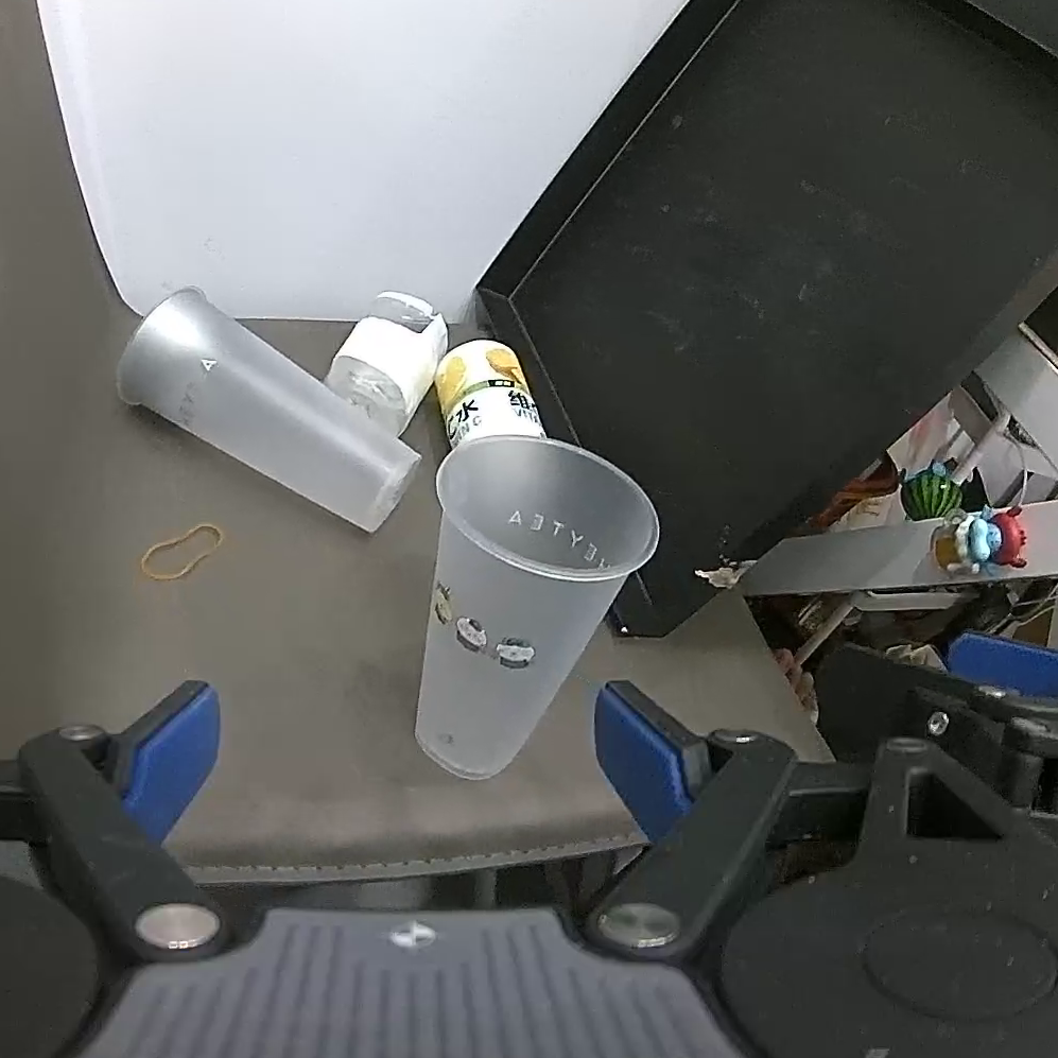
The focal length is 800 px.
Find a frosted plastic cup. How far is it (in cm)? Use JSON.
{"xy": [544, 529], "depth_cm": 32.3}
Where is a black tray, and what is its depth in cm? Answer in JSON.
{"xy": [839, 178], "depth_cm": 35.1}
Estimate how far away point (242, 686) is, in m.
0.370
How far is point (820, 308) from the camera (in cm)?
36.0
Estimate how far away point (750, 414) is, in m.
0.398
